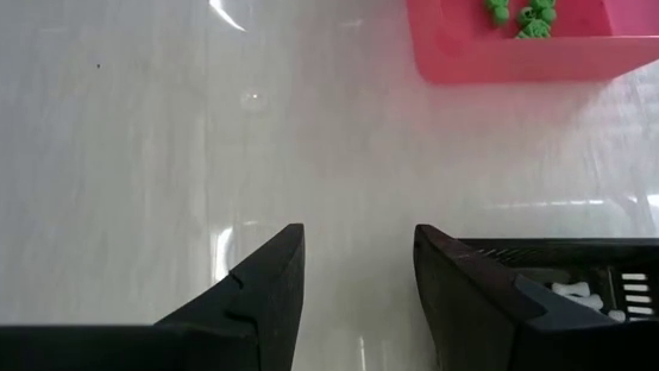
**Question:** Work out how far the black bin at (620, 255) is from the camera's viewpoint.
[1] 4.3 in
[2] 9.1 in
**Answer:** [2]

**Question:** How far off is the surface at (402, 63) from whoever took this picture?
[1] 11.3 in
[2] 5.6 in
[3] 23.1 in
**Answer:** [1]

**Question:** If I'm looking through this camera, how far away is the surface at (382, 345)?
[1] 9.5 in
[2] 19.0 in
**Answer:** [1]

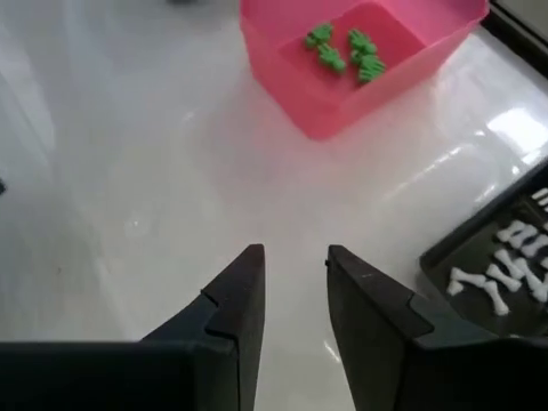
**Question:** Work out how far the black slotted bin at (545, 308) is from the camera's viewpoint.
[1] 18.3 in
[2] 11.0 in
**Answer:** [2]

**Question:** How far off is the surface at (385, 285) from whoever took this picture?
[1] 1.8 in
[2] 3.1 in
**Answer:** [2]

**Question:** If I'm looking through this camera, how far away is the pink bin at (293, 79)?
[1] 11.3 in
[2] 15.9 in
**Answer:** [1]

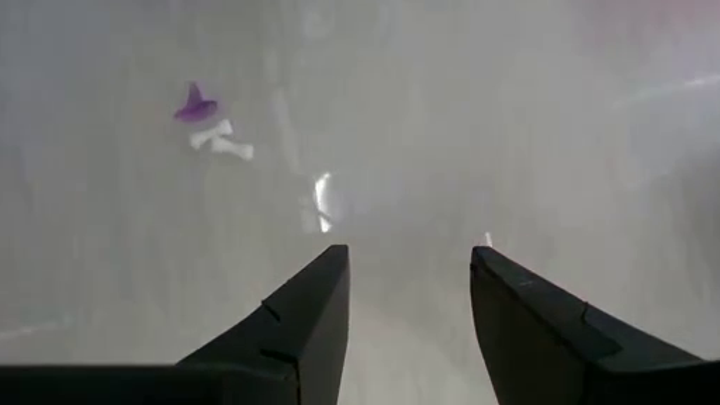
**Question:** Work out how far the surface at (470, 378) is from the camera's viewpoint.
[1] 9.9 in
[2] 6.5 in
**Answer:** [1]

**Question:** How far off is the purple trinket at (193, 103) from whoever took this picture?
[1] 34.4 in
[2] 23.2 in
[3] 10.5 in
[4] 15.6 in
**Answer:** [3]

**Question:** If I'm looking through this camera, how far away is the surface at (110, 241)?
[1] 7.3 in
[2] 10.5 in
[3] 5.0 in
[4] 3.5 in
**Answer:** [2]

